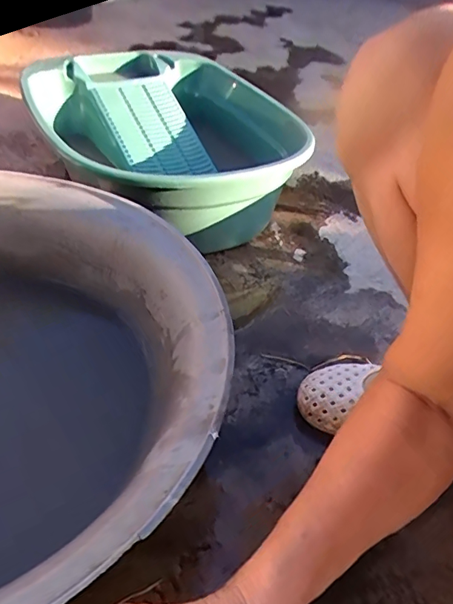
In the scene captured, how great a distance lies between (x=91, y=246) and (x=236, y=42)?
6.740 feet

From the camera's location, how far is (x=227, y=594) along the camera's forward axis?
0.27m

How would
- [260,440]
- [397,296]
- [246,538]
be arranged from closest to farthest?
[246,538] < [260,440] < [397,296]

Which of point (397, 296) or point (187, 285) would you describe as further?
point (397, 296)

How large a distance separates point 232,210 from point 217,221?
0.094 ft

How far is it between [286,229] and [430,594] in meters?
0.61

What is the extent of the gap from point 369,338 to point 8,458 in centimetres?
53.4

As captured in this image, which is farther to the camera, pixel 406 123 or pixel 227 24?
pixel 227 24

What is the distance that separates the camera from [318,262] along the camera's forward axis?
2.707ft

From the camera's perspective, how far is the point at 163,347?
19.52 inches

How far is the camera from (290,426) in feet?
1.85

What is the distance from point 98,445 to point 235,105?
0.87 m

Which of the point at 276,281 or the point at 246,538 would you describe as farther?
the point at 276,281

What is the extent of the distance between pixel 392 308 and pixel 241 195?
0.949 ft

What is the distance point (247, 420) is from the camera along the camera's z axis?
1.893 feet

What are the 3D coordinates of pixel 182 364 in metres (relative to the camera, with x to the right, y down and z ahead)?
(-0.040, 0.058, 0.442)

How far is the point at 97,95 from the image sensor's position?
99.8 cm

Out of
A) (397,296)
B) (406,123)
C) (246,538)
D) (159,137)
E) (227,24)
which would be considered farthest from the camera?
(227,24)

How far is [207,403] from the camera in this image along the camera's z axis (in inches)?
14.87

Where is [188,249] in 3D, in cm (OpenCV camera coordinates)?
(-4.1, -5.7, 51.6)

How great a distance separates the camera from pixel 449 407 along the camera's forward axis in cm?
32.8

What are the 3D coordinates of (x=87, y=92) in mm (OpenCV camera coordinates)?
(-294, -442, 1017)

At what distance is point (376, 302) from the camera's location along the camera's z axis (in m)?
0.75
